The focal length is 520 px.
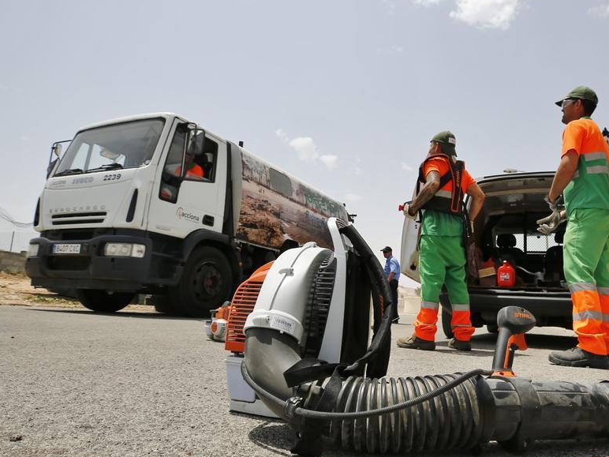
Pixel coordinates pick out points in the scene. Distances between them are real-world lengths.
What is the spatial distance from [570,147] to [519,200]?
303cm

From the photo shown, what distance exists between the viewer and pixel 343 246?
1.72m

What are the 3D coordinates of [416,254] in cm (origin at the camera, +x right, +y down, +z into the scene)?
(118, 27, 543)

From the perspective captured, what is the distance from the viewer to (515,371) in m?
2.97

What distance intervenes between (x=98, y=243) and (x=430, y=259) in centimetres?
433

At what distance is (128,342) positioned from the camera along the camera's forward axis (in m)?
4.04

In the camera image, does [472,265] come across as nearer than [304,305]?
No

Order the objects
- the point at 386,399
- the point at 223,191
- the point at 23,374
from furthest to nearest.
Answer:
1. the point at 223,191
2. the point at 23,374
3. the point at 386,399

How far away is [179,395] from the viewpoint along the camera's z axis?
219 centimetres

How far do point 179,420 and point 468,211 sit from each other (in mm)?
4284

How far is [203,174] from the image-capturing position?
7.95 m

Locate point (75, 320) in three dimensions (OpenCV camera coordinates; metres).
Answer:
(-2.41, 0.99, 5.93)

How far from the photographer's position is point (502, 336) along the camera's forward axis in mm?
1907

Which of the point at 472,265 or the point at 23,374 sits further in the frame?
the point at 472,265

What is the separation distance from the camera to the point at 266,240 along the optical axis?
915 cm

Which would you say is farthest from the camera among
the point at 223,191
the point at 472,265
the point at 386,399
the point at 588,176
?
the point at 223,191

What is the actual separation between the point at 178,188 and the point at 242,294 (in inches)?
231

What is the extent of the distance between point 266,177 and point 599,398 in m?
8.24

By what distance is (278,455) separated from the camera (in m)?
1.43

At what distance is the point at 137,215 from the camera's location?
272 inches

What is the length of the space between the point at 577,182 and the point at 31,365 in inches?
140

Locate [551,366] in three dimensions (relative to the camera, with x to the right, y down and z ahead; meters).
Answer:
(1.67, 0.93, 3.35)

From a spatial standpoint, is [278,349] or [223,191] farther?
[223,191]
